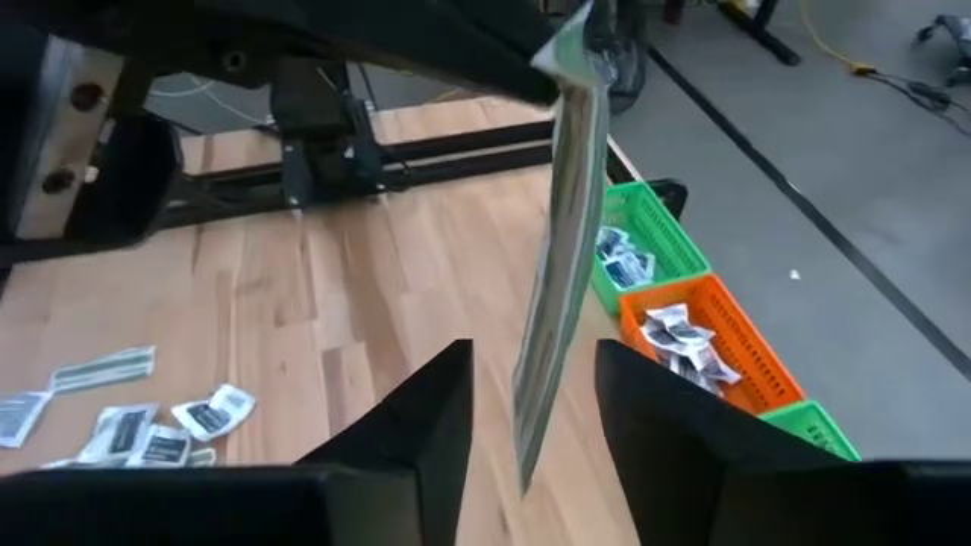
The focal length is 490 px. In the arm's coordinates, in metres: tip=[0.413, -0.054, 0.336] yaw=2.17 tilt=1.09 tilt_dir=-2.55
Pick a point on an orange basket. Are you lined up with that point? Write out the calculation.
Orange basket: pixel (766, 389)
Going straight down, the gripper lands at: (542, 356)
Error right in the image ≈ 0.245 m
Error up in the image ≈ 0.165 m (measured parallel to the ground, though from here the point appears below the landing spot)
Image right, in the arm's axes = (cos(yaw), sin(yaw)) = (cos(2.17), sin(2.17)) = (-0.564, 0.826)
Image up, in the arm's axes = (-sin(yaw), cos(yaw)) = (-0.826, -0.564)
Move = error right × image right + error up × image up = 0.245 × (-0.564, 0.826) + 0.165 × (-0.826, -0.564) = (-0.274, 0.109) m
Target = tip + move = (0.413, -0.054) + (-0.274, 0.109) = (0.139, 0.055) m
Length of the move = √((-0.274)² + 0.109²) = 0.295 m
Lined up (within 0.02 m)? 0.295 ≥ 0.02, so no
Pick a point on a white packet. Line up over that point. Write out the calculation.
White packet: pixel (214, 416)
Going straight down, the gripper lands at: (542, 356)
Error right in the image ≈ -0.264 m
Error up in the image ≈ 0.139 m (measured parallel to the ground, though from here the point appears below the landing spot)
Image right, in the arm's axes = (cos(yaw), sin(yaw)) = (cos(2.17), sin(2.17)) = (-0.564, 0.826)
Image up, in the arm's axes = (-sin(yaw), cos(yaw)) = (-0.826, -0.564)
Move = error right × image right + error up × image up = -0.264 × (-0.564, 0.826) + 0.139 × (-0.826, -0.564) = (0.034, -0.296) m
Target = tip + move = (0.413, -0.054) + (0.034, -0.296) = (0.447, -0.350) m
Length of the move = √(0.034² + (-0.296)²) = 0.298 m
Already lined up (within 0.02 m)? 0.298 ≥ 0.02, so no
